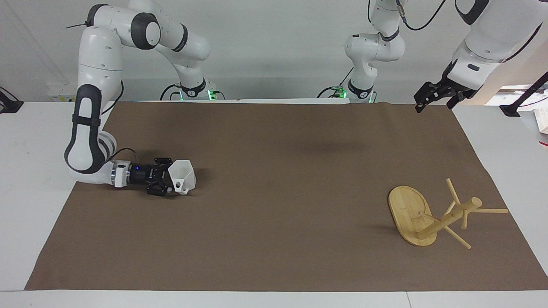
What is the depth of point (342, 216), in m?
0.922
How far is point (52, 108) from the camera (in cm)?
120.0
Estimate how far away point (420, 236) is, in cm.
86.3
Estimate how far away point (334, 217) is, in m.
0.921
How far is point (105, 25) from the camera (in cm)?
75.7
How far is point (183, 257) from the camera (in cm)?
83.6
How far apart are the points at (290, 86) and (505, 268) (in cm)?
153.7
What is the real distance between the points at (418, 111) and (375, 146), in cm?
39.4
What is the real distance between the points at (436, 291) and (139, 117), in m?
1.291
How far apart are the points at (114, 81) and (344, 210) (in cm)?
84.5
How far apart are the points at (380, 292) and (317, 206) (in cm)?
31.9
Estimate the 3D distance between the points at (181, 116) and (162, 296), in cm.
72.4
